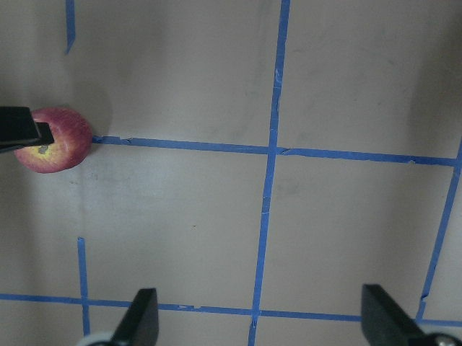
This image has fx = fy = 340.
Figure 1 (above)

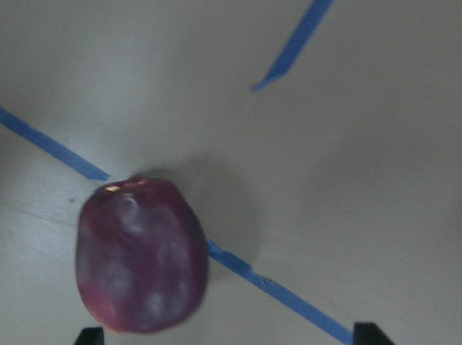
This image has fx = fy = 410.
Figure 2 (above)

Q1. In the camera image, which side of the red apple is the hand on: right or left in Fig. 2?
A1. Right

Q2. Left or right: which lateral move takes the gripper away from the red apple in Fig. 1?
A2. Right

